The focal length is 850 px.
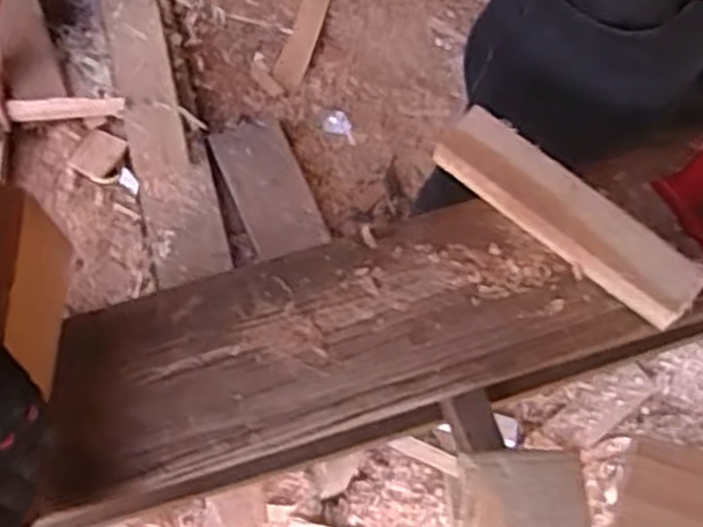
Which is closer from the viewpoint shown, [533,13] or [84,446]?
[84,446]

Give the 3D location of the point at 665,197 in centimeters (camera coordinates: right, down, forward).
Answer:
(26.5, -5.5, 74.3)

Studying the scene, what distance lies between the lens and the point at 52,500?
63.7 centimetres

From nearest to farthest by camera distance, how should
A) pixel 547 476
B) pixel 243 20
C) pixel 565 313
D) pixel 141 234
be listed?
pixel 547 476 < pixel 565 313 < pixel 141 234 < pixel 243 20

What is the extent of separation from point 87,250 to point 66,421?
2.403 ft

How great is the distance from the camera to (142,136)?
136.0cm

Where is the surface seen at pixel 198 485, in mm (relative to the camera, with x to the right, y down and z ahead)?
(-135, 195, 732)

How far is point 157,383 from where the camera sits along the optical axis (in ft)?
2.215

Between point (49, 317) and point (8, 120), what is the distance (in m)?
0.841

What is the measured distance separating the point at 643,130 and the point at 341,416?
0.472 metres

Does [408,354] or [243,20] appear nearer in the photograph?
[408,354]

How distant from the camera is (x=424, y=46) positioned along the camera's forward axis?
1516 millimetres

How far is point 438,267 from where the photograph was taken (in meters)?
0.721

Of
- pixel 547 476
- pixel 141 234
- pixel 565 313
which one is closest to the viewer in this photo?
pixel 547 476

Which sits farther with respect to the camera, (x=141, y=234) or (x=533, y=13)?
(x=141, y=234)

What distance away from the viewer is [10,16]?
1.379 metres

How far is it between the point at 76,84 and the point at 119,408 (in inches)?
36.42

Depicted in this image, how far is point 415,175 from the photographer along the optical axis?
1.469 m

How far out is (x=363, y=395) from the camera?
684 millimetres

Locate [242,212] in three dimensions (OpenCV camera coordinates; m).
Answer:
(-0.181, -0.083, 1.386)

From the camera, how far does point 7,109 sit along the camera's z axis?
1.357 m

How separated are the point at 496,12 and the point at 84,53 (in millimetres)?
912

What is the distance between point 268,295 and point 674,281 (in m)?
0.324
